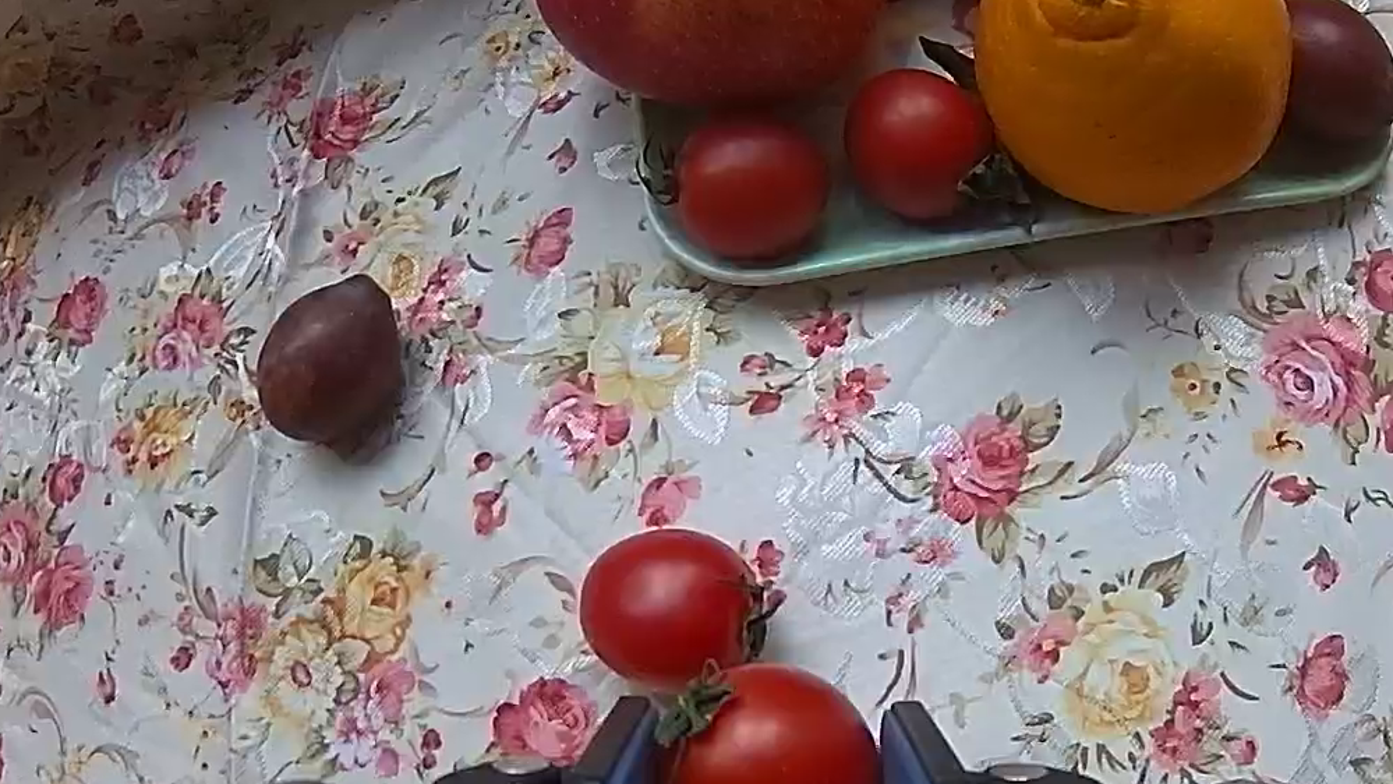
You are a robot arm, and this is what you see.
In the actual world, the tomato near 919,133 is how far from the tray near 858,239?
3.2 centimetres
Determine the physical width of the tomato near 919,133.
2.9 centimetres
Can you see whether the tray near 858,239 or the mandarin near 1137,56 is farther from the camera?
the tray
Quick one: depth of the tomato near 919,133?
20.9 centimetres
